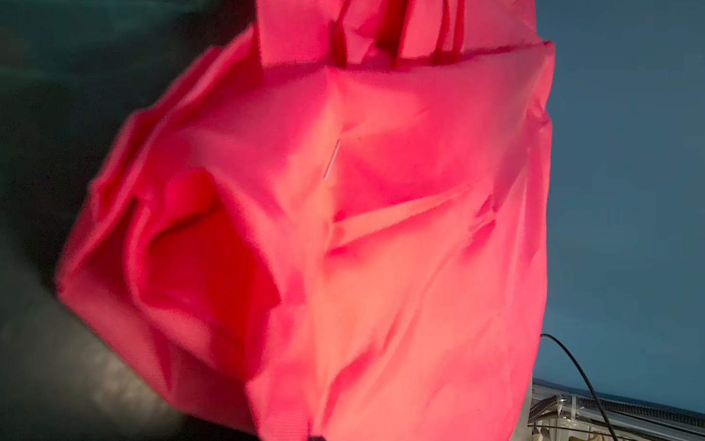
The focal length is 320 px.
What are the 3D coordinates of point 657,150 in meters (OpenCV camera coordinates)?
(0.293, -0.062, 0.362)

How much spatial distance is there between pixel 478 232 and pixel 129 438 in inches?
5.65

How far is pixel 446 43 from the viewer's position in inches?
4.43

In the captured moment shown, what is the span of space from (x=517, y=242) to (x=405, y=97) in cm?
12.6

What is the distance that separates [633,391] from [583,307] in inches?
7.29

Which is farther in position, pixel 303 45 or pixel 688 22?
pixel 688 22

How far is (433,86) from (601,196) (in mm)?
385

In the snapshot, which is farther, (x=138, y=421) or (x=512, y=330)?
(x=512, y=330)

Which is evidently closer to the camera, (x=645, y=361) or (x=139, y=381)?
(x=139, y=381)

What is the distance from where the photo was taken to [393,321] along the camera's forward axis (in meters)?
0.111

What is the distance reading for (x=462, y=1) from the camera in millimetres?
118

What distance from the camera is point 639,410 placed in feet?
1.758

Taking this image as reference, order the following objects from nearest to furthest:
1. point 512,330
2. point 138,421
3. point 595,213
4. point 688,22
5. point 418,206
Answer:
1. point 138,421
2. point 418,206
3. point 512,330
4. point 688,22
5. point 595,213

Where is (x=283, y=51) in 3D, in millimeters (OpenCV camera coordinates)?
(-15, -33, 68)

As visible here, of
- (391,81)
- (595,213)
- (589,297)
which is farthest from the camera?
(589,297)

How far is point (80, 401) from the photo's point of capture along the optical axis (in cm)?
5.0

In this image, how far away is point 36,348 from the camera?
44 mm

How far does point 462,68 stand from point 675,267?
17.67 inches

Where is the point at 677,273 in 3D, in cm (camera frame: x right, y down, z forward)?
(36.5, 5.8, 41.4)

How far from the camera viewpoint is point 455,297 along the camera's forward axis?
0.462ft

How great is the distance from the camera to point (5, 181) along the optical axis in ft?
0.130

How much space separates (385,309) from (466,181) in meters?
0.057

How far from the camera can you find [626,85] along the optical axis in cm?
34.2
